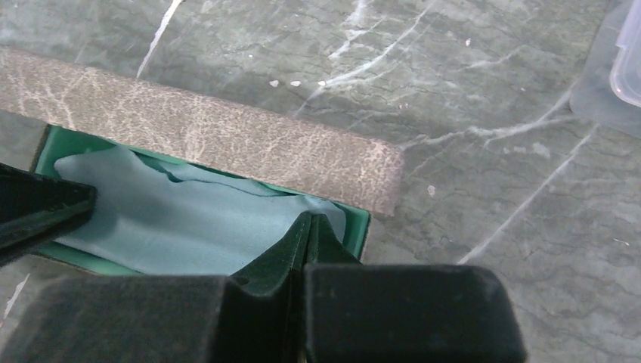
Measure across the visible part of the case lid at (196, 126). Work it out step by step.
Actual size ≈ 1.8 cm
Edge pixels: (188, 160), (205, 96)
Apparent size = sqrt((205 - 188)^2 + (160 - 96)^2) = 66 px
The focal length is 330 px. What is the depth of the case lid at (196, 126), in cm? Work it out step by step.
Depth = focal length * actual size / apparent size = 330 * 1.8 / 66 = 9.0 cm
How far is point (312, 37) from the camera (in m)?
0.166
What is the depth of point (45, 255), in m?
0.149
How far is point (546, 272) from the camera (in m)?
0.147
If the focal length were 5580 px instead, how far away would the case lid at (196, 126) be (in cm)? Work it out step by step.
Depth = focal length * actual size / apparent size = 5580 * 1.8 / 66 = 152.2 cm
